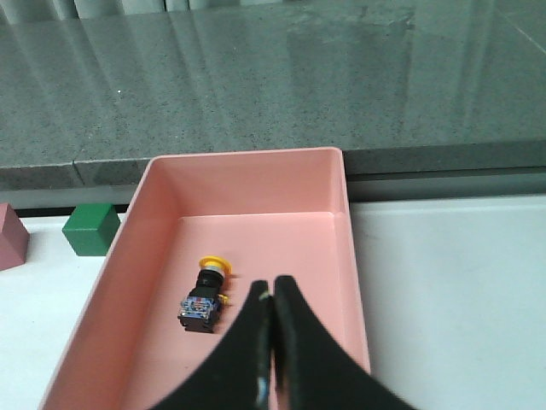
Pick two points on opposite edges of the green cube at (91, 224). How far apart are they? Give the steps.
Real size ~ 6.6 cm
Endpoints: (91, 204), (91, 255)
Apparent size = 255 - 204 = 51 px
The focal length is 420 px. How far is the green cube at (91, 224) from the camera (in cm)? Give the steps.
Distance = focal length * real size / apparent size = 420 * 6.6 / 51 = 54.4 cm
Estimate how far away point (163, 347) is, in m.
0.434
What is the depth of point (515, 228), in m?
0.514
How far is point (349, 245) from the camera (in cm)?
39.0
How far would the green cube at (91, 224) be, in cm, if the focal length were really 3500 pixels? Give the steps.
Distance = focal length * real size / apparent size = 3500 * 6.6 / 51 = 452.9 cm
